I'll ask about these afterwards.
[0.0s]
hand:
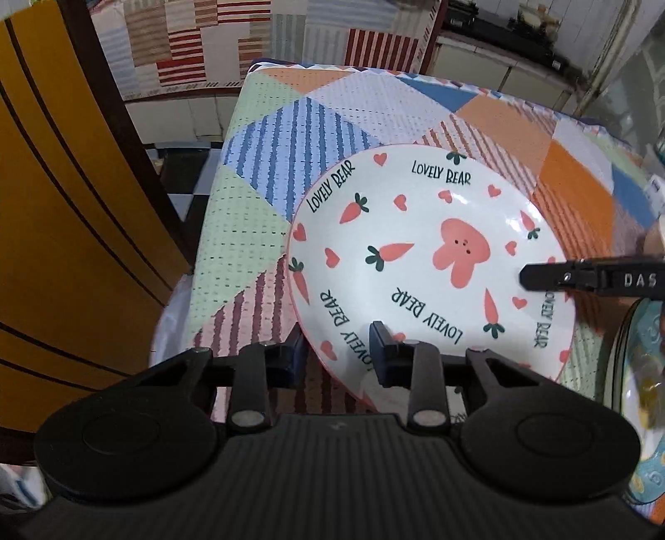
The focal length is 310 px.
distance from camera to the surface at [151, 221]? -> approx. 0.36 meters
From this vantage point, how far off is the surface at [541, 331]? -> approx. 0.17 meters
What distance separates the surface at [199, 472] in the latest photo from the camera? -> approx. 0.04 meters
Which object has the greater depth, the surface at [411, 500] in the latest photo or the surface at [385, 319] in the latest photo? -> the surface at [385, 319] in the latest photo
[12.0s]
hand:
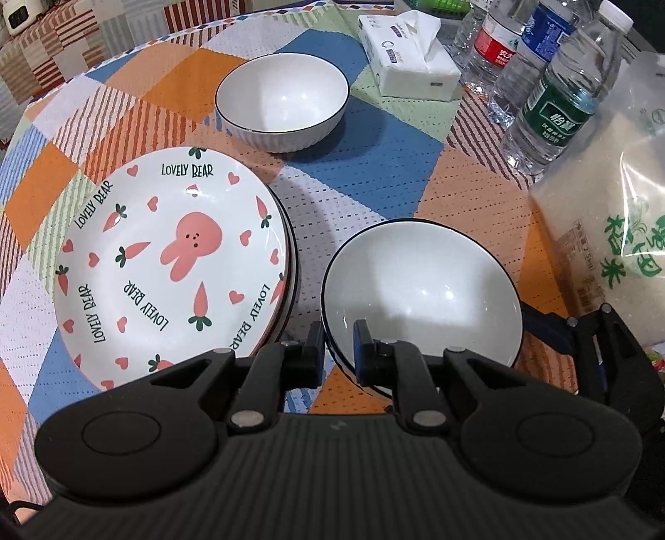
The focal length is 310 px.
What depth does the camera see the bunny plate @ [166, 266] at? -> approx. 0.22 meters
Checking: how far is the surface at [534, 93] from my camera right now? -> approx. 0.23 meters
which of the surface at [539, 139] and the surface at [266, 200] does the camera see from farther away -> the surface at [539, 139]
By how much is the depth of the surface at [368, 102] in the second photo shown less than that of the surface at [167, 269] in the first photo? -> 0.10 meters
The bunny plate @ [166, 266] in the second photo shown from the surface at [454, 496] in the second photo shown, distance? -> approx. 0.24 meters
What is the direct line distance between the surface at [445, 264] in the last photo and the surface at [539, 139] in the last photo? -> approx. 0.19 meters
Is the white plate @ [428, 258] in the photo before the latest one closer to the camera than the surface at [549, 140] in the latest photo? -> yes
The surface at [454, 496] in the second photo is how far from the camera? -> approx. 0.04 meters
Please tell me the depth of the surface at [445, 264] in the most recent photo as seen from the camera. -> approx. 0.20 meters
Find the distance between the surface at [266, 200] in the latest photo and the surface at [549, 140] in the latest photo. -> approx. 0.28 meters
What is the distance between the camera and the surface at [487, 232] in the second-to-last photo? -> approx. 0.22 meters
